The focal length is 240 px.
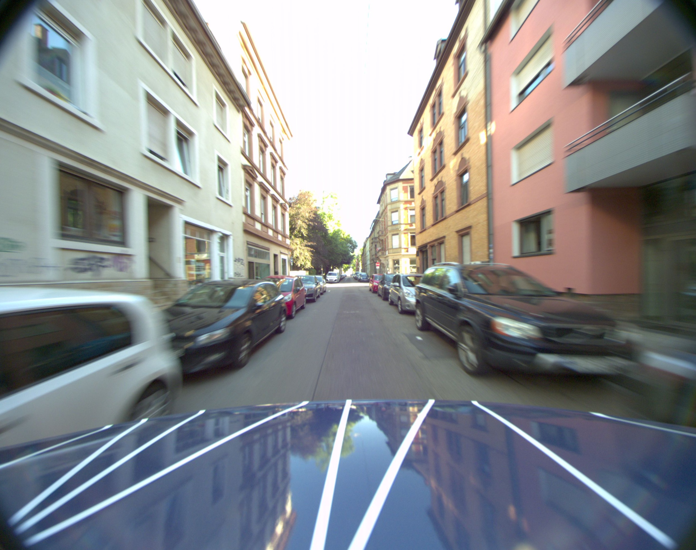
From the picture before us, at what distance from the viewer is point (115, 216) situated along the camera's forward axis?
6.44 m

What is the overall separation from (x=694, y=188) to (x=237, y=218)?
50.7 feet

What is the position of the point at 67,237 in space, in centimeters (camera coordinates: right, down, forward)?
(-631, -89, 546)

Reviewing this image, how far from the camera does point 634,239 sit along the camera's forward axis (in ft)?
20.3

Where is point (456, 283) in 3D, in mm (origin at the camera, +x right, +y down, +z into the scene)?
(2092, 121, 4788)

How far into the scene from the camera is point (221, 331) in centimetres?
387

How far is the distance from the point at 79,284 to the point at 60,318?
16.3 ft

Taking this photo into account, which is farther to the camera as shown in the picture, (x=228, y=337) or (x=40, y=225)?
(x=40, y=225)

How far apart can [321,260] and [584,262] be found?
36.5 meters

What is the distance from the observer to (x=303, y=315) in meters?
10.1

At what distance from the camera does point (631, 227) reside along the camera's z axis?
243 inches

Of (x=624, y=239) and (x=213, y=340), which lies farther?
(x=624, y=239)

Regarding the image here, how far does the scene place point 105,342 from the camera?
2141 millimetres

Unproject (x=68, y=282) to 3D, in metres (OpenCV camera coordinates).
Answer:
(-5.82, 0.09, 5.06)

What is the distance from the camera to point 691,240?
17.3 feet

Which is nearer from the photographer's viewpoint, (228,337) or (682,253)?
(228,337)

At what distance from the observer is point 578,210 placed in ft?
21.4

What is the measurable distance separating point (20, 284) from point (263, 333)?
4.20 metres

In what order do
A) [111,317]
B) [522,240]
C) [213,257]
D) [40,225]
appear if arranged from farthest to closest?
[213,257] > [522,240] > [40,225] > [111,317]

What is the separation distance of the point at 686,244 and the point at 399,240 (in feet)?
103

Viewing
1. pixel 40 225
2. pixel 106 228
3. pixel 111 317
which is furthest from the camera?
pixel 106 228

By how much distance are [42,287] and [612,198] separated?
12.7 metres

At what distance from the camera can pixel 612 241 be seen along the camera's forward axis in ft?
20.3
